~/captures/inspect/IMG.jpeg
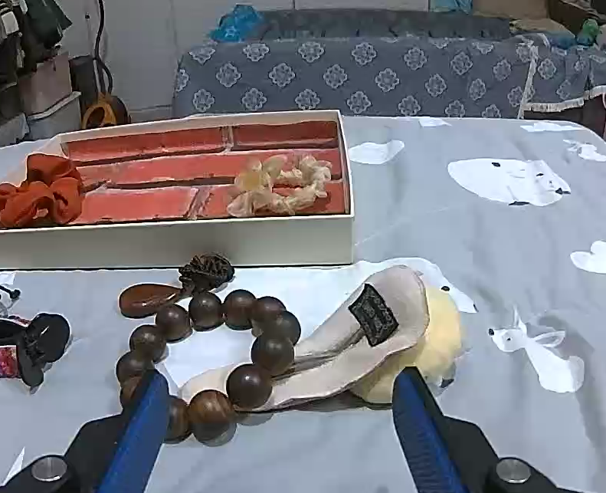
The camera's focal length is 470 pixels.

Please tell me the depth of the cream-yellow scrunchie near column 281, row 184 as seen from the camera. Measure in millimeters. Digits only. 356
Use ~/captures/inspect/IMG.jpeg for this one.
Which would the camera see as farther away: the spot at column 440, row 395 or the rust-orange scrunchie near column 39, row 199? rust-orange scrunchie near column 39, row 199
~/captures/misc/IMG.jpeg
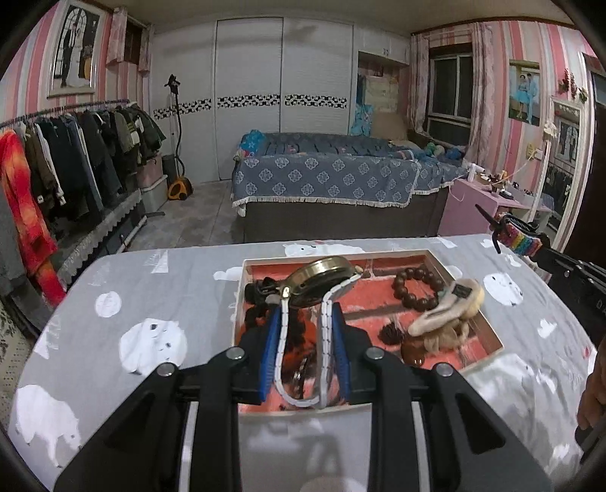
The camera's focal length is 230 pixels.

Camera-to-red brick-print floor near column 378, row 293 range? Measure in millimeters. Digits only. 339
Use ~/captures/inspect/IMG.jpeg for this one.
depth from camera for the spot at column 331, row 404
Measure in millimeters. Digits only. 200
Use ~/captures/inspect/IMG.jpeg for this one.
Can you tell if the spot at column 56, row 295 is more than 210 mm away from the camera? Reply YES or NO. YES.
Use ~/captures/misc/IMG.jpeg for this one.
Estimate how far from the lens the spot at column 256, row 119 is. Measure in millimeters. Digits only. 2843
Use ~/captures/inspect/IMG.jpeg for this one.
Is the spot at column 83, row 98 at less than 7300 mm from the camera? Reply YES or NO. YES.
